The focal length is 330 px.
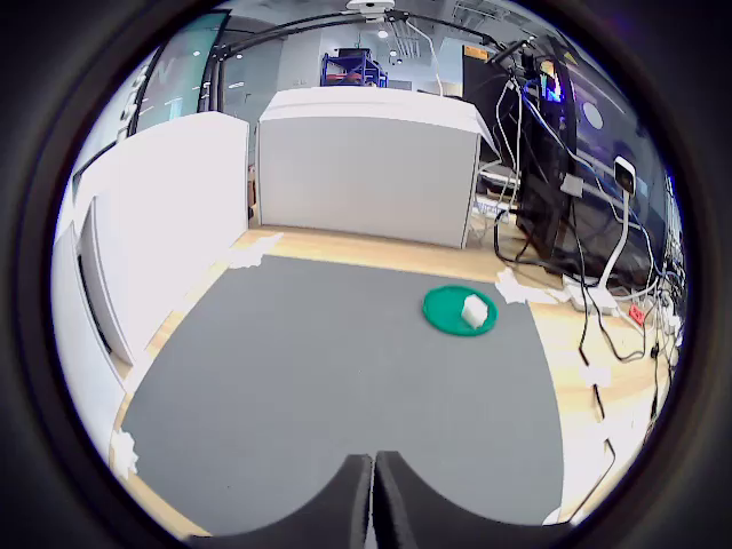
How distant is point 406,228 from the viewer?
48.6 centimetres

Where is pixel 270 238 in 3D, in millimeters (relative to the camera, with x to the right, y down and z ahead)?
(-154, -71, 484)

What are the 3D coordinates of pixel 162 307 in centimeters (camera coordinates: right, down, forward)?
(-23.8, 2.7, 29.3)

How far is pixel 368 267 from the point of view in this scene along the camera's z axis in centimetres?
41.8

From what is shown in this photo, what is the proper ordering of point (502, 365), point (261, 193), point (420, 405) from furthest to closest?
point (261, 193) → point (502, 365) → point (420, 405)

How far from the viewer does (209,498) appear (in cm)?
13.3

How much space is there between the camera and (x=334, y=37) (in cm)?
330.7

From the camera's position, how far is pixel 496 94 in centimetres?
44.4

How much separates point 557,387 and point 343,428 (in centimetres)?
20.5

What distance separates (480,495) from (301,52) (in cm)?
481.1

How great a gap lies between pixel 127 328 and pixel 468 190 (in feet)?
1.572

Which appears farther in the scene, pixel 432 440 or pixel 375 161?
pixel 375 161

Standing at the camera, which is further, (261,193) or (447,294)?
(261,193)

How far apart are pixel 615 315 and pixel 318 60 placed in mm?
4521

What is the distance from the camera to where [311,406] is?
0.759ft

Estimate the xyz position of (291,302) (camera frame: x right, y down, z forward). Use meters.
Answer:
(-0.085, 0.020, 0.346)

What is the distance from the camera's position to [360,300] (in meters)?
0.357

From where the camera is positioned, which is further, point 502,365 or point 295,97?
point 295,97

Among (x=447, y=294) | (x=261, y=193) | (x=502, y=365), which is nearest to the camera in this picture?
(x=502, y=365)

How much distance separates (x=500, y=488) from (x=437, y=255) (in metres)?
0.356

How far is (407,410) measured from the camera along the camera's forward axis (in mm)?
233

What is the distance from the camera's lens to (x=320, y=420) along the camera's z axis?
22.1cm

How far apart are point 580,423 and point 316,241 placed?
44.2 cm
